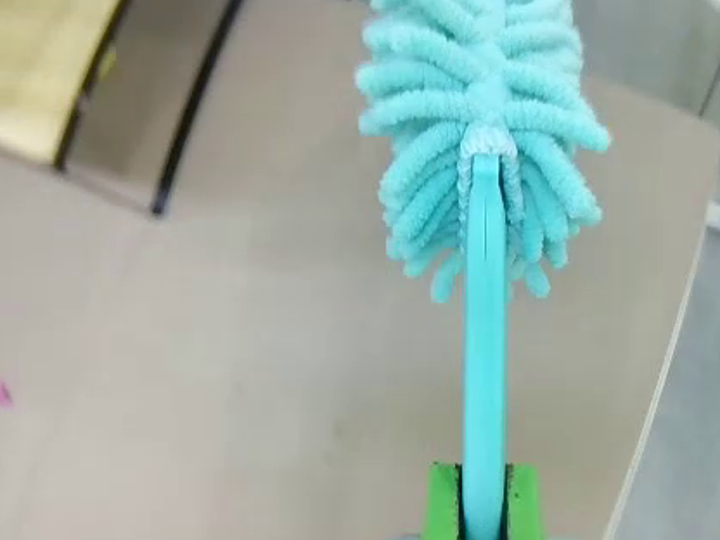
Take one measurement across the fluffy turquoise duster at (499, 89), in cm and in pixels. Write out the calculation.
True size ≈ 5.5 cm
Opposite edges: (366, 96), (579, 86)
Size in the image = √((579 − 366)² + (96 − 86)²) = 213 px
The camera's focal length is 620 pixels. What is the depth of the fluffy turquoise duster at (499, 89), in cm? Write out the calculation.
Distance from the camera = focal length × true size ÷ size in the image = 620 × 5.5 ÷ 213 = 16.0 cm
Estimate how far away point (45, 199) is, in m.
0.42
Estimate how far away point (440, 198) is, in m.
0.16
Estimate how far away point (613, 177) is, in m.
0.45
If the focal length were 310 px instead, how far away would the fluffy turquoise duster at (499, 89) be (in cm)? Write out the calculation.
Distance from the camera = focal length × true size ÷ size in the image = 310 × 5.5 ÷ 213 = 8.0 cm
